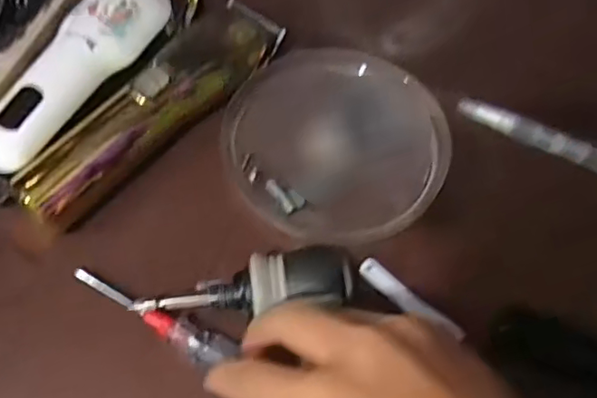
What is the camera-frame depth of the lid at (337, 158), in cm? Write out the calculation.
Edge pixels: (222, 147), (452, 147)
True span parallel to the image plane ≈ 13.8 cm
Span in the image = 452 - 222 = 230 px
Focal length ≈ 580 px
Distance from the camera = focal length · true span / span in the image = 580 · 13.8 / 230 = 34.8 cm
